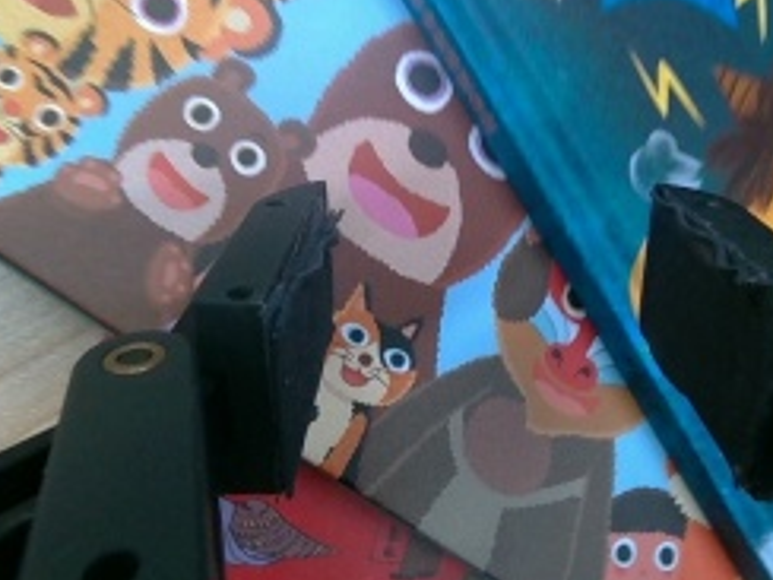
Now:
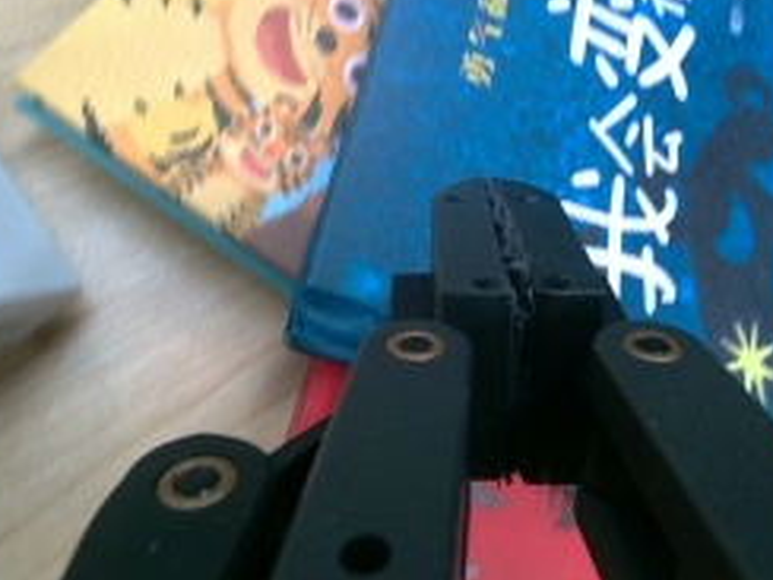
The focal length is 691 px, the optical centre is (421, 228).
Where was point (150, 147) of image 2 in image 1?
out of view
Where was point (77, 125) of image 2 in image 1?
out of view
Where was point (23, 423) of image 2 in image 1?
out of view
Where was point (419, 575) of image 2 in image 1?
on the gripper
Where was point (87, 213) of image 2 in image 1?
out of view
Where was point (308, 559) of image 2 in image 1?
on the gripper
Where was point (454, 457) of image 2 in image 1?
on the gripper
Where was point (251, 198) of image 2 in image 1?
out of view
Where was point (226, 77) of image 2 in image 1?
out of view
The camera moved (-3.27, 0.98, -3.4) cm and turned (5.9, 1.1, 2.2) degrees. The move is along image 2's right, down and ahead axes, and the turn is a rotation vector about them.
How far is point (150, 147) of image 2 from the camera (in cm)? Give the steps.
In image 1: out of view, so can't triangulate
Estimated depth ≈ 12.5 cm
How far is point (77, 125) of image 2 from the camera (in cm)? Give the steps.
In image 1: out of view, so can't triangulate
Estimated depth ≈ 12.2 cm
